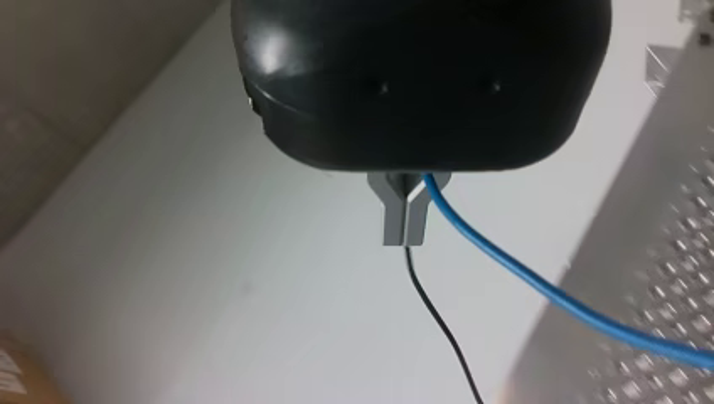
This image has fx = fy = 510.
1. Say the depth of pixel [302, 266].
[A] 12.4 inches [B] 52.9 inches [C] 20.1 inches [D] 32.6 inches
[B] 52.9 inches
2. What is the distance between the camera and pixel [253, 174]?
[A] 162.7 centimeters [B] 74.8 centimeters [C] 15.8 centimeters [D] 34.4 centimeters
[A] 162.7 centimeters
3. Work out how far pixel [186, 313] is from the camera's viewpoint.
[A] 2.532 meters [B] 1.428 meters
[B] 1.428 meters
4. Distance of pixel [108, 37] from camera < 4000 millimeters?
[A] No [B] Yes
[B] Yes
